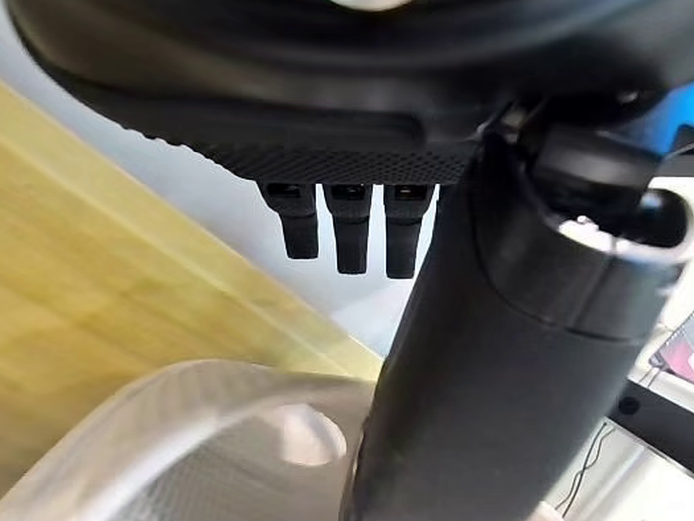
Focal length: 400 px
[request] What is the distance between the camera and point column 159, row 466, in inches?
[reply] 4 in
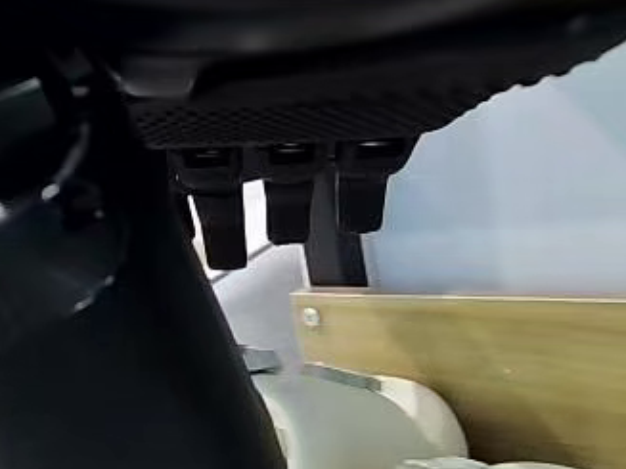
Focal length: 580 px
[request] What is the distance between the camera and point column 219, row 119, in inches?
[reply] 3 in
